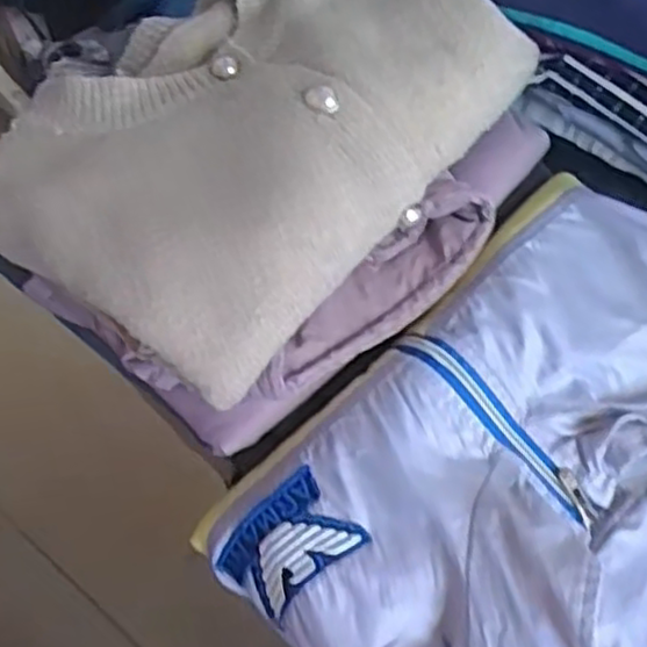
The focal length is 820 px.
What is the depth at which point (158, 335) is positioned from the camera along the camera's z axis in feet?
1.195

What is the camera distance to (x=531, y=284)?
43.4 centimetres

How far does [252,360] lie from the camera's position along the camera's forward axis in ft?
1.220

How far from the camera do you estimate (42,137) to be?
0.425 metres

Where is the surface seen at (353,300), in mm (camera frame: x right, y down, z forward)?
(16, -12, 432)

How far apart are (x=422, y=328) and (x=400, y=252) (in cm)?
4.5

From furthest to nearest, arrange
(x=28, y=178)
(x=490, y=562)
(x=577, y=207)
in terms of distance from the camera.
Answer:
(x=577, y=207) > (x=28, y=178) > (x=490, y=562)

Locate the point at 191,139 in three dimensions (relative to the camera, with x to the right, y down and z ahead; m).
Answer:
(-0.065, -0.091, 0.409)

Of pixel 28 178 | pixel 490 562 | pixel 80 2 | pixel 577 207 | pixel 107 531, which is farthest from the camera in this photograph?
pixel 80 2

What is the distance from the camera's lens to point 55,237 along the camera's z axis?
390 mm

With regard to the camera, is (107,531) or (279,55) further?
(107,531)

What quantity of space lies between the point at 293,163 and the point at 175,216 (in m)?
0.060

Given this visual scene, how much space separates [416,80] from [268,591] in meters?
0.260

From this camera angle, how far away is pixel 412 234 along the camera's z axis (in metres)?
0.452

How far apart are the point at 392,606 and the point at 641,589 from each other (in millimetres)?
128

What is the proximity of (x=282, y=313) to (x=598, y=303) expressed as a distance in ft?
0.595

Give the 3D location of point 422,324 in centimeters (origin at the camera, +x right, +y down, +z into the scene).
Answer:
(5.4, 0.0, 44.0)

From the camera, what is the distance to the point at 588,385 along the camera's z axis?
16.90 inches

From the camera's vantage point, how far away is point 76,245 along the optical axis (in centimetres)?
38.6

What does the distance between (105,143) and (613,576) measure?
330mm

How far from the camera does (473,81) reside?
425 mm

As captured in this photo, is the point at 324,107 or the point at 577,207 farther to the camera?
the point at 577,207
